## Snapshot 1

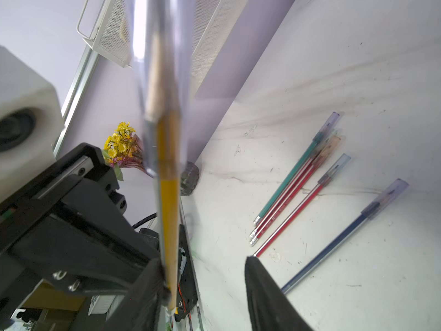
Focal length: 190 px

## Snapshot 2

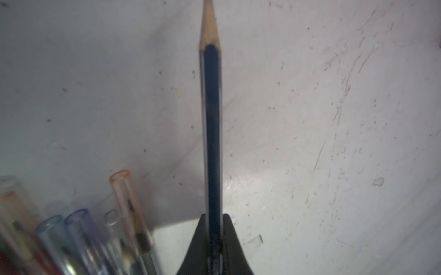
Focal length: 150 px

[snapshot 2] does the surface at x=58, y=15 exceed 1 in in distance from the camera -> Yes.
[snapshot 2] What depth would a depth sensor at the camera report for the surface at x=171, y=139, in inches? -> 3.4 in.
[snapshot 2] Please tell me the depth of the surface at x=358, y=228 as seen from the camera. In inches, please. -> 6.1 in.
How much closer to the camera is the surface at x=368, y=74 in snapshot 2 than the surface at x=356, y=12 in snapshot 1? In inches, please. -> 9.0 in.
